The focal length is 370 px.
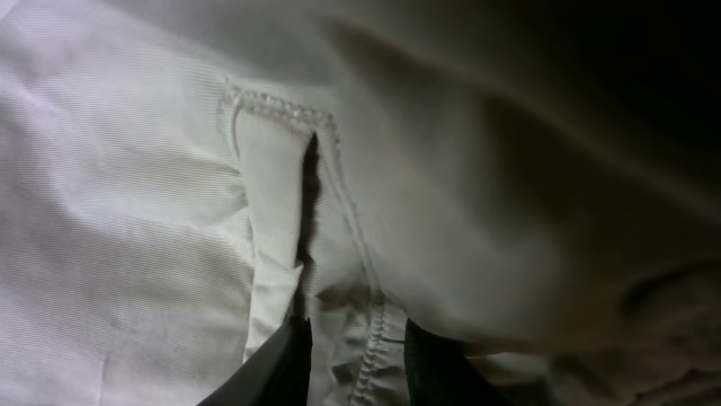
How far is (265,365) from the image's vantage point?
6.5 cm

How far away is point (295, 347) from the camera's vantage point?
0.076 meters
